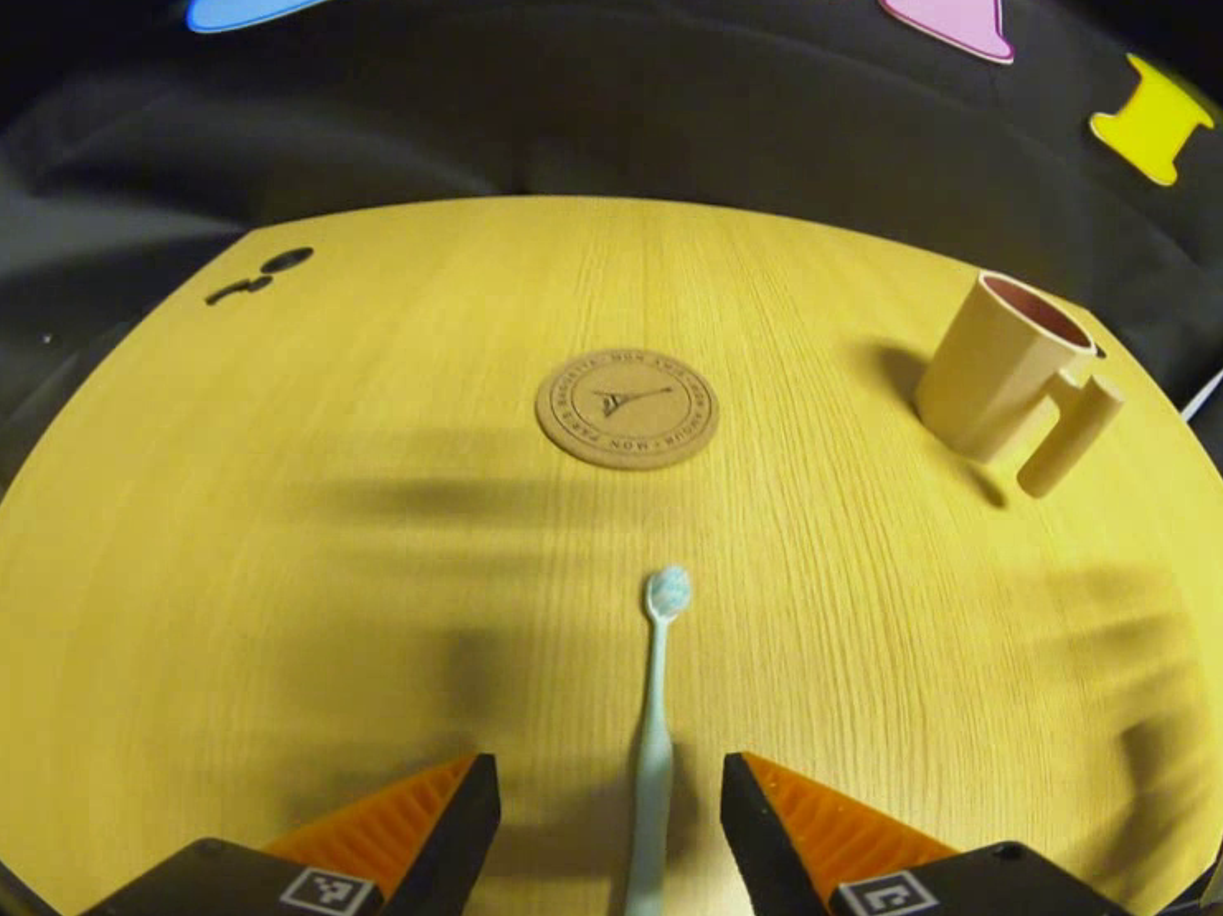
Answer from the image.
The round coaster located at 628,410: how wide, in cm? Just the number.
9.0
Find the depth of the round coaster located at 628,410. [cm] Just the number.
25.1
